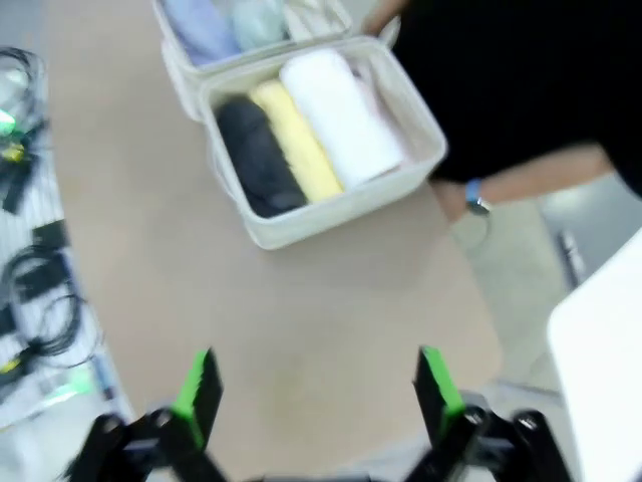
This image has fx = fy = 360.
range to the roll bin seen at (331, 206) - 17.7 in.
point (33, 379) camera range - 21.7 in.
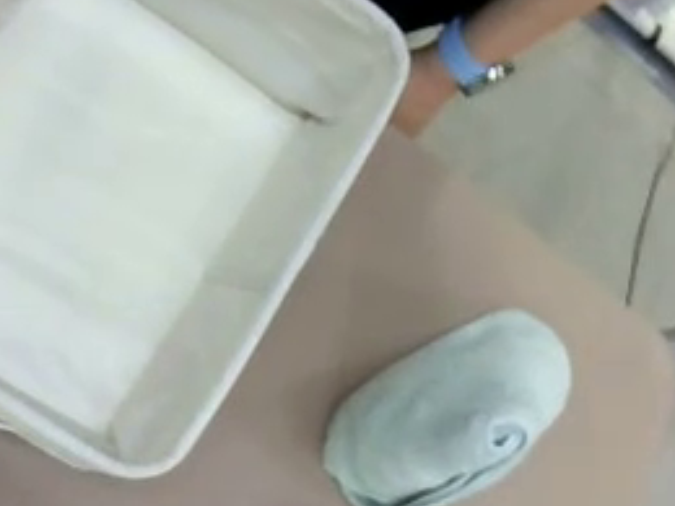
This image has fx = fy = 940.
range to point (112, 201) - 21.8 in.
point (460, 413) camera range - 18.3 in.
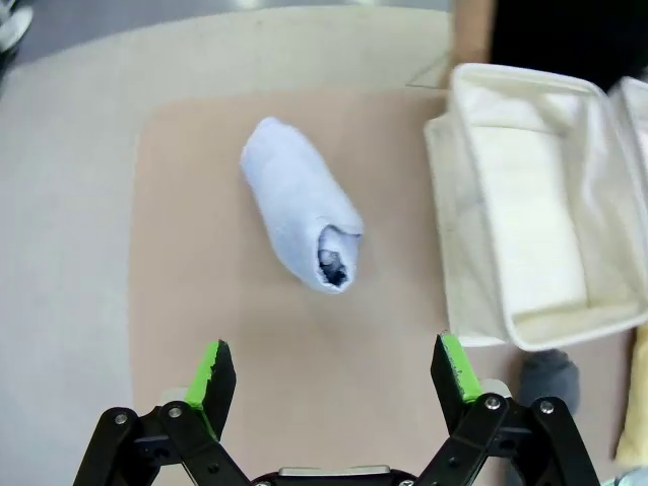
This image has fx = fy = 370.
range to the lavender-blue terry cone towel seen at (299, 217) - 11.2 in.
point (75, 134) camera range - 54.8 in.
